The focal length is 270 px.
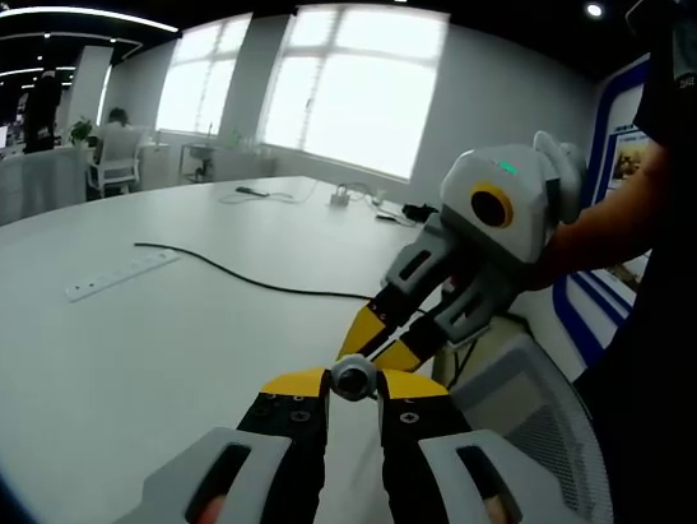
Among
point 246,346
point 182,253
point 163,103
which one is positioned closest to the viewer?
point 246,346

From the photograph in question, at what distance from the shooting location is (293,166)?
2.67 m

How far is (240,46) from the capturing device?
96.91 inches

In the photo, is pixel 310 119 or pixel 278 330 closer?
pixel 278 330

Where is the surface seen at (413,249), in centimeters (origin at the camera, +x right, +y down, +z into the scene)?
(4.6, -0.9, 18.8)

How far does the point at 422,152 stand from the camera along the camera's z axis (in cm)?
214.6

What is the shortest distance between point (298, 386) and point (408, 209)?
162.2cm

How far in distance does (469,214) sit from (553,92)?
261.2 centimetres

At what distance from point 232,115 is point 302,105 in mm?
1010

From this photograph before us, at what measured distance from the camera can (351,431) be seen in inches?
11.28

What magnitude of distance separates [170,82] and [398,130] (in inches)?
157.99

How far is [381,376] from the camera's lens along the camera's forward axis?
11.2 centimetres

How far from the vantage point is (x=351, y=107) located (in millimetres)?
2305

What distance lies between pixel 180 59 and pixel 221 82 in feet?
4.86

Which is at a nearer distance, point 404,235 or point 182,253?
point 182,253

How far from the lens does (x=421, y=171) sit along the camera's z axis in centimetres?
220.0

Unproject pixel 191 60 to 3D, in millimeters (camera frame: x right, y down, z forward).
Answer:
(-2486, -3100, 2800)

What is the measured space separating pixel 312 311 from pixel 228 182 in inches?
45.97

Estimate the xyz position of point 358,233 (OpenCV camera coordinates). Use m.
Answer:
(0.039, -0.108, 1.040)

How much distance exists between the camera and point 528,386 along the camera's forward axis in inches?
9.59

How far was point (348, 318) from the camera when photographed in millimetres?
517

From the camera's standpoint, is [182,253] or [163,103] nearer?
[182,253]

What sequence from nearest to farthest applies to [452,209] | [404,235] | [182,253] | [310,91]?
1. [452,209]
2. [182,253]
3. [404,235]
4. [310,91]
